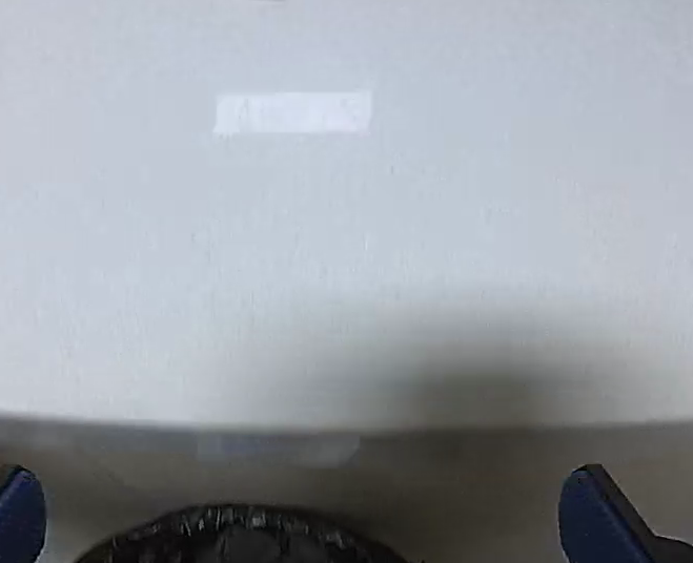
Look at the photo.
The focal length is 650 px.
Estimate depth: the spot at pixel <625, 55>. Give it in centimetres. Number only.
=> 26.2
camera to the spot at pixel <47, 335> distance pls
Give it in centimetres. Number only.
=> 19.6
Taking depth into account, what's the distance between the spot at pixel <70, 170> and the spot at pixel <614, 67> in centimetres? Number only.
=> 23.1
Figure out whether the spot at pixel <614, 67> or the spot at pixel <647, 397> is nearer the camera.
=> spot at pixel <647, 397>
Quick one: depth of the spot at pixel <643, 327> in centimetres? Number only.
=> 19.5
